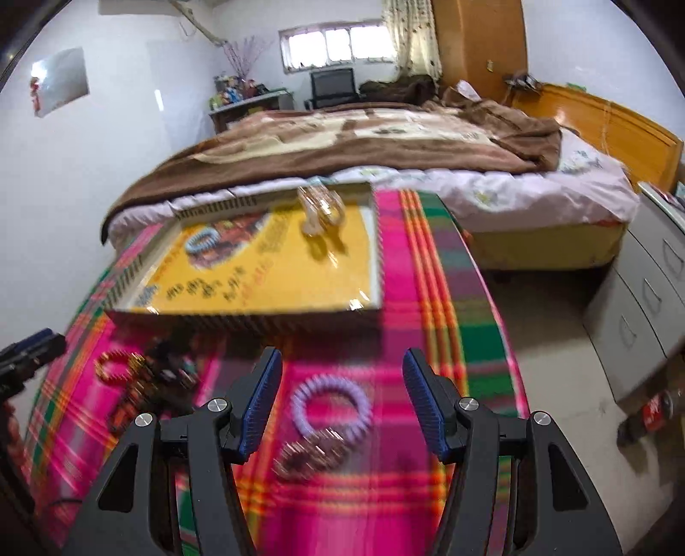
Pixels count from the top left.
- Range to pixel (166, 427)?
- Looks like 64 mm.
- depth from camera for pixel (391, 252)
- About 276 mm from the camera.
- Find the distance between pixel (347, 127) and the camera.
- About 1000 mm from the camera.
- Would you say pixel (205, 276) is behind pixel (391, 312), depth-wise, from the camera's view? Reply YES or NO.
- YES
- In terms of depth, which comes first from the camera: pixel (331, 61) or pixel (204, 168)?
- Pixel (204, 168), by the look of it.
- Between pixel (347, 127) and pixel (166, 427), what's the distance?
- Just about 1199 mm.
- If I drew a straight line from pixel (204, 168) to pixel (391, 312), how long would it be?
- approx 844 mm
